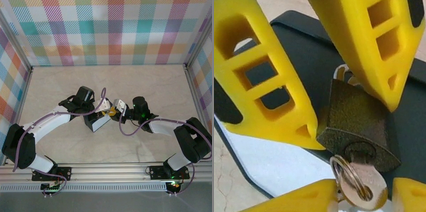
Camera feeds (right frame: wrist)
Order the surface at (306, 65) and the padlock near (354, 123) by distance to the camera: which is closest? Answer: padlock near (354, 123)
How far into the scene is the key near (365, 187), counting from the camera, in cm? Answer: 8.7
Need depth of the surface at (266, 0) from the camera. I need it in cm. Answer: 45.6
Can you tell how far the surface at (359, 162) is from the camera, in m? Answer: 0.092
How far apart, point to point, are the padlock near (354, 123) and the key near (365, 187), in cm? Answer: 2.1
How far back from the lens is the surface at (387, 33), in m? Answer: 0.095
